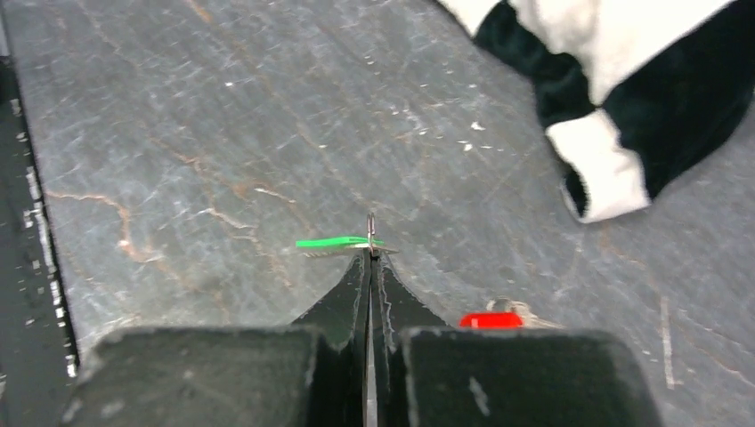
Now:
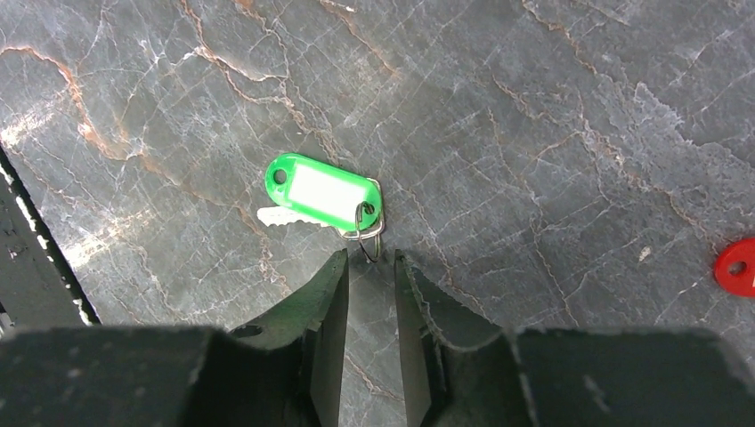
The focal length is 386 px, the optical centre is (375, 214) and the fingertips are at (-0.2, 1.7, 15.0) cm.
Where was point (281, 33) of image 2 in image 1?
[256, 207]
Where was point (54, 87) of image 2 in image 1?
[111, 219]
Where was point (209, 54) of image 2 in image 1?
[214, 212]
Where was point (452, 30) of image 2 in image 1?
[339, 215]
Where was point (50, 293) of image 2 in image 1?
[48, 350]
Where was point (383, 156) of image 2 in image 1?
[300, 269]
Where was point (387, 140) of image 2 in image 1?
[304, 262]
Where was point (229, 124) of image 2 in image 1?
[218, 248]
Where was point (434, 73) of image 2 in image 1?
[329, 233]
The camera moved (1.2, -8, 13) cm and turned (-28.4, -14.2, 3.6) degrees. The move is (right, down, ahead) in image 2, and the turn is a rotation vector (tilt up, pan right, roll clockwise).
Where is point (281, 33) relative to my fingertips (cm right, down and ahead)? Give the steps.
Match in image 1: (256, 207)
Lens distortion: small
Without the rotation = (256, 207) rotated by (28.4, 14.2, -3.6) degrees = (341, 7)
Parallax in x = 341 - 281 = 60 px
Pixels from centre = 341 - 375 = -34 px
Depth = (focal length * move right - pixels from centre * move ahead) / parallax = (386 * 1.2 - (-34) * 13) / 60 = (463.2 - (-442)) / 60 = 905.2 / 60 = 15.1 cm
Right of the camera = (x - centre x) * depth / focal length = (281 - 375) * 15.1 / 386 = -3.7 cm
Down from the camera = (y - centre y) * depth / focal length = (33 - 214) * 15.1 / 386 = -7.1 cm
Offset = (right, down, depth) - fingertips = (-3.7, -7.1, 15.1) - (-0.2, 1.7, 15.0) = (-3.5, -8.8, 0.1) cm
Would the fingertips close on that exact spot? no
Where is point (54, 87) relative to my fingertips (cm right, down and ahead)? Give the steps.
Match in image 1: (111, 219)
Lens distortion: small
Without the rotation = (111, 219) rotated by (28.4, 14.2, -3.6) degrees = (209, 39)
Parallax in x = 209 - 54 = 155 px
Pixels from centre = 209 - 375 = -166 px
Depth = (focal length * move right - pixels from centre * move ahead) / parallax = (386 * 1.2 - (-166) * 13) / 155 = (463.2 - (-2158)) / 155 = 2621.2 / 155 = 16.9 cm
Right of the camera ~ -14.2 cm
Down from the camera ~ -5.6 cm
Offset = (right, down, depth) - fingertips = (-14.2, -5.6, 16.9) - (-0.2, 1.7, 15.0) = (-14.0, -7.3, 1.9) cm
Would the fingertips close on that exact spot? no
